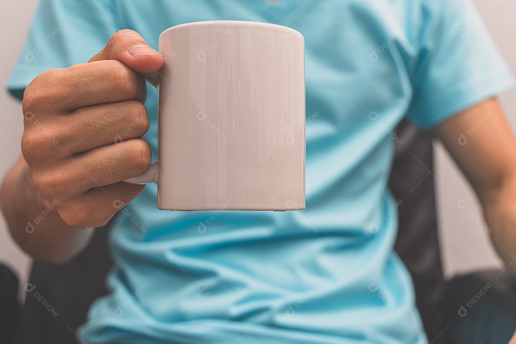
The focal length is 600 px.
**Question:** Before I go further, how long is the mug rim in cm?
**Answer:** 7.7 cm

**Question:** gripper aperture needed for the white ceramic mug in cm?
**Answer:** 8.1 cm

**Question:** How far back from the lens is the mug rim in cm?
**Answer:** 32.7 cm

